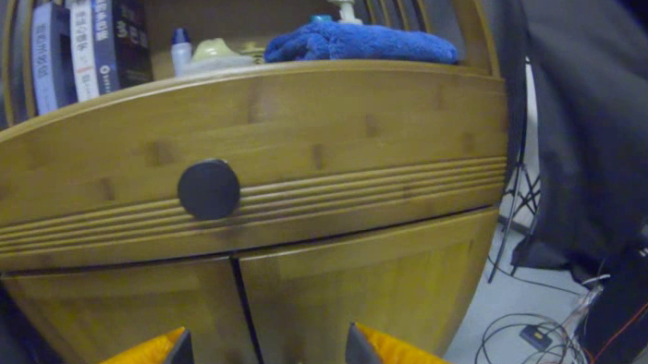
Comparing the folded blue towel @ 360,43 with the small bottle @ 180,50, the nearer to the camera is the folded blue towel.
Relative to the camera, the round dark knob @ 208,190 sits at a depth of 18.1 cm.
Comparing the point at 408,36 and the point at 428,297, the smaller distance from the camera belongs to the point at 408,36.
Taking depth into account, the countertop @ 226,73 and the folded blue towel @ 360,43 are 12.9 cm apart.
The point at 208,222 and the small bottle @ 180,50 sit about 34.6 cm from each other.
